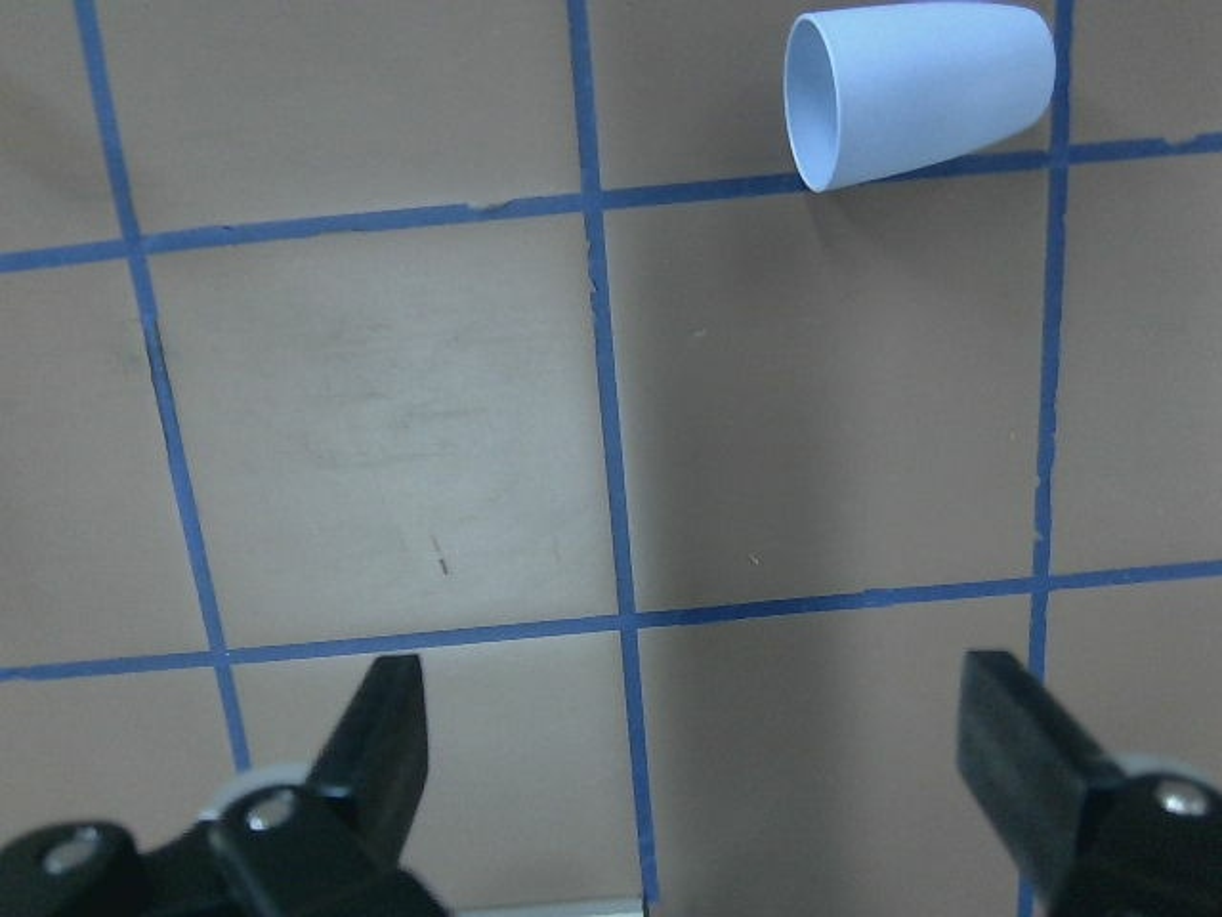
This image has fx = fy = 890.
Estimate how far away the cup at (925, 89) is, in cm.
40.4
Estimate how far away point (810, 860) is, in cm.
56.2
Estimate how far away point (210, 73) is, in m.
0.438
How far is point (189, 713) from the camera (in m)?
0.529
